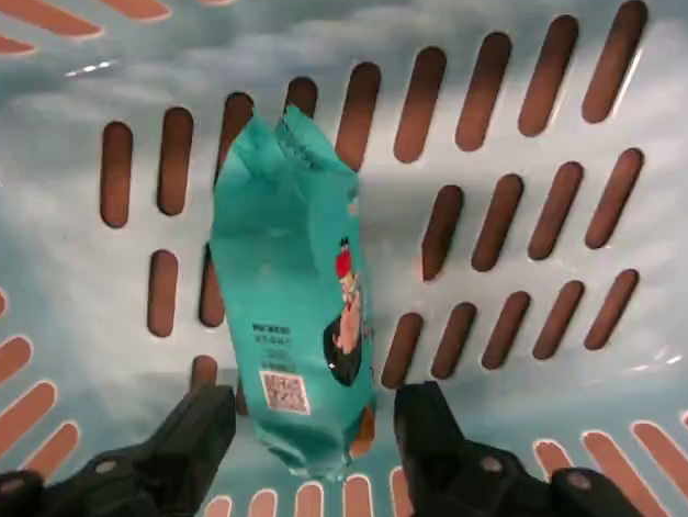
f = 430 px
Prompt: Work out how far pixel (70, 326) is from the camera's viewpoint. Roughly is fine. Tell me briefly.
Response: Relative to the camera, pixel (70, 326) sits at a depth of 17 centimetres.

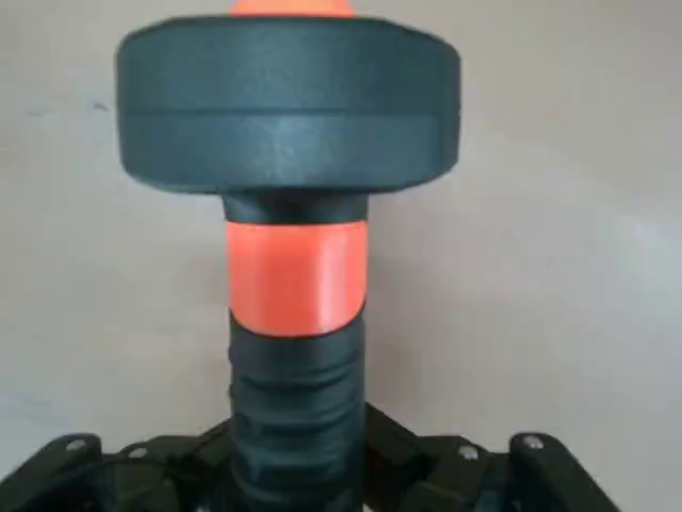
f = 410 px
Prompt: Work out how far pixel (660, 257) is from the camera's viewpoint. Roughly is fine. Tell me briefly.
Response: Relative to the camera, pixel (660, 257) sits at a depth of 26 centimetres.

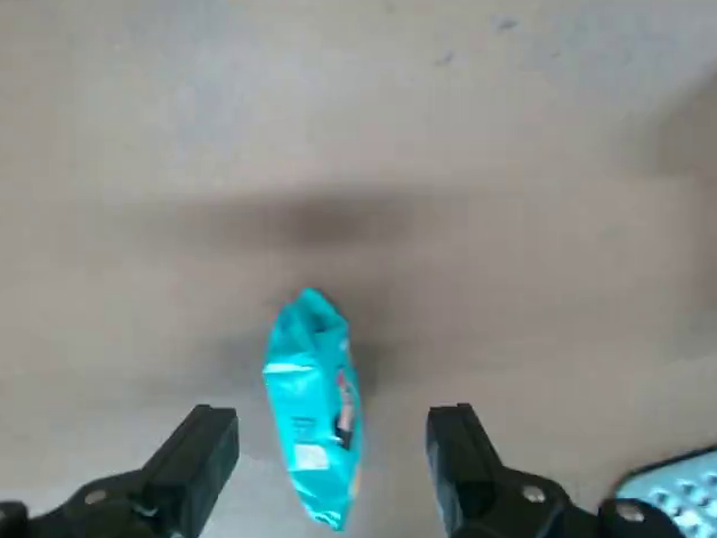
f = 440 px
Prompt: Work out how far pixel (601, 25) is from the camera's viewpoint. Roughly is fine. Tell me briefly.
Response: Relative to the camera, pixel (601, 25) sits at a depth of 23 centimetres.

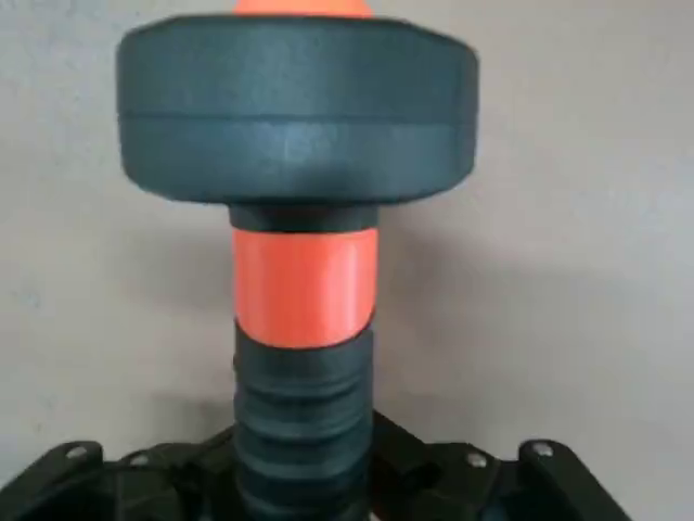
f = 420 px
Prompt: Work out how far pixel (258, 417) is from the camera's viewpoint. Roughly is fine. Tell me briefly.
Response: Relative to the camera, pixel (258, 417) sits at a depth of 9 centimetres.

